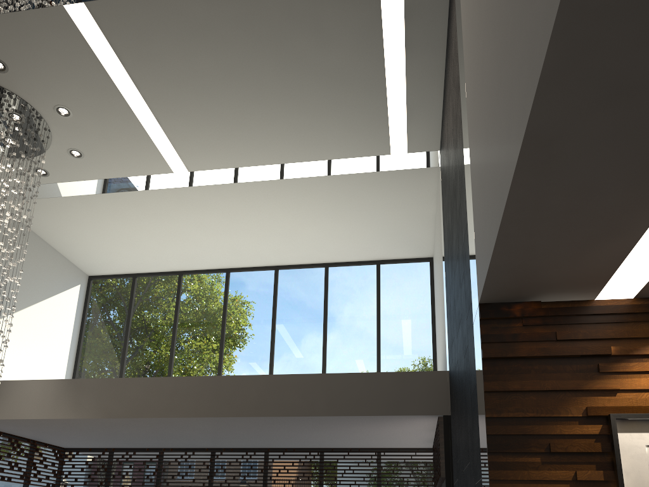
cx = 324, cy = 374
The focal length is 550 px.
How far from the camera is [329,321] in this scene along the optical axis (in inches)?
352

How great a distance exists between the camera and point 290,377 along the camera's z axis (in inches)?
247

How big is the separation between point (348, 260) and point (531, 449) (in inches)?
265

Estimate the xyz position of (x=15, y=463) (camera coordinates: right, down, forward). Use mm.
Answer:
(-4462, 1284, 7892)

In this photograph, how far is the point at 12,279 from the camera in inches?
223

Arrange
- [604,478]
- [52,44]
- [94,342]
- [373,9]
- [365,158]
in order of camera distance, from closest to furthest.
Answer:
[604,478], [373,9], [52,44], [365,158], [94,342]

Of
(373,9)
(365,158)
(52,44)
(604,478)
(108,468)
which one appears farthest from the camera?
(108,468)

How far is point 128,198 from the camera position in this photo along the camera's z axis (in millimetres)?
7581

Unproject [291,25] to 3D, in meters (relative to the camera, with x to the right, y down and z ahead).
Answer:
(-0.29, -3.16, 4.94)

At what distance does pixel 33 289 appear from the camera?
27.7 ft

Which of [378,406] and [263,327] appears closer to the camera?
[378,406]

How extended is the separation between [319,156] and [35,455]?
237 inches

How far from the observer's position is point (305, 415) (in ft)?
20.1

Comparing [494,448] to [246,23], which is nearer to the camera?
[494,448]

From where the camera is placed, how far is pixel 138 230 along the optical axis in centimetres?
837

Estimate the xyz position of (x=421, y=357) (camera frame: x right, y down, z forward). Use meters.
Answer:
(1.51, -0.26, 8.51)

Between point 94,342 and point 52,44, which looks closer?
point 52,44

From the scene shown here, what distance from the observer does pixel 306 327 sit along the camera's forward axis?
29.4ft

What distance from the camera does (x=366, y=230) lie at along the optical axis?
8.21 meters

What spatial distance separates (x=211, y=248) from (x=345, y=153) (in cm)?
315

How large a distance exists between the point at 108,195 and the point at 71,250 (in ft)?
6.42

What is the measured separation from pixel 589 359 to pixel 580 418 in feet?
1.08

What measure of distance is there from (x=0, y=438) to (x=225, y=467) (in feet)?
10.4
